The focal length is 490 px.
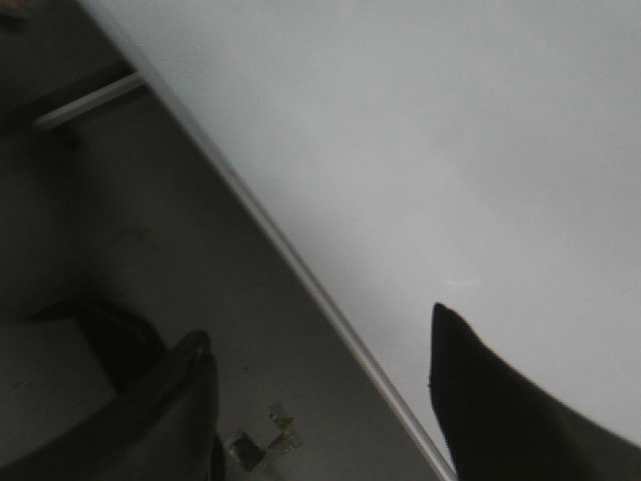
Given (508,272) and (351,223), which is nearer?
(508,272)

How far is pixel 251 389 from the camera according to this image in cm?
104.7

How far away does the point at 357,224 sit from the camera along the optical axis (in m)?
0.40

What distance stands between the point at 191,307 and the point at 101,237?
260 mm

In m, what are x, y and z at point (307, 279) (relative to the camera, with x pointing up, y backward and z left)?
(-0.045, -0.444, 0.009)

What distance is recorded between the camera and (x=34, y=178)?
3.722 ft

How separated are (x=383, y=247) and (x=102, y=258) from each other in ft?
2.92

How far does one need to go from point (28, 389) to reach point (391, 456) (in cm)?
72.1

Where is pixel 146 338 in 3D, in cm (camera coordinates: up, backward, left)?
(-22.7, -103.2, 35.5)

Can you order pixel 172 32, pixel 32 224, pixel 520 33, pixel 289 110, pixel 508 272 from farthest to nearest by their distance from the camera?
pixel 32 224
pixel 172 32
pixel 289 110
pixel 508 272
pixel 520 33

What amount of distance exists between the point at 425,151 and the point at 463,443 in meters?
0.28

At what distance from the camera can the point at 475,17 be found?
0.31 m

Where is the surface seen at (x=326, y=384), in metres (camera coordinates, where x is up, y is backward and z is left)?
(-0.336, -1.070, -0.018)

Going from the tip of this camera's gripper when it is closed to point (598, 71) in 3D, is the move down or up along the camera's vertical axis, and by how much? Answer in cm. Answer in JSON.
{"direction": "up", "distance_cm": 11.8}

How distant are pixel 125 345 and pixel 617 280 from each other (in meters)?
0.90

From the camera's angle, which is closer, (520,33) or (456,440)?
(456,440)

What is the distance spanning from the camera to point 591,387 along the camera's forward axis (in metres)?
0.31

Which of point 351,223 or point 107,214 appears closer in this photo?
point 351,223

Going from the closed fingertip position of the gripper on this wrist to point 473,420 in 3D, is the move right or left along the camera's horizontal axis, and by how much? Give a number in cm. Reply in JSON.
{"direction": "right", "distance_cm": 2.5}

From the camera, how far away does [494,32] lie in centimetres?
30.4

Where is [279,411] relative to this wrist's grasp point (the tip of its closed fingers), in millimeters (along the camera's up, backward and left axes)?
(-351, -924, 82)

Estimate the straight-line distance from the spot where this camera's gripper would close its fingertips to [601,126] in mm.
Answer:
242

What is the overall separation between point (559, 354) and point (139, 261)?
970 mm

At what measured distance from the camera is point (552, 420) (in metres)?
0.07

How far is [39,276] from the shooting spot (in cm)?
107.5

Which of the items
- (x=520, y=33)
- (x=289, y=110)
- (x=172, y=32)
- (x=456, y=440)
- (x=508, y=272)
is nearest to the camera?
(x=456, y=440)

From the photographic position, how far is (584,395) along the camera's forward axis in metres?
0.32
